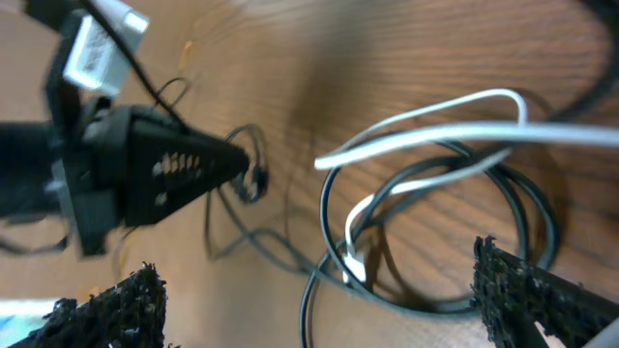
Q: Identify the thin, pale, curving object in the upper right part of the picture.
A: It is a white cable.
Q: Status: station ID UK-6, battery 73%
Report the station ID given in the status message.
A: The station ID is UK-6.
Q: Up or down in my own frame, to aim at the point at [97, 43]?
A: up
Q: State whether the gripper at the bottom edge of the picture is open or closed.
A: Open, fingertips apart.
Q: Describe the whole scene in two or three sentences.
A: Black and white cables lie loosely tangled on a brown wood-grain surface. A black mechanical part with pale segments reaches in from the left, and dark textured gripper fingertips show at the bottom corners.
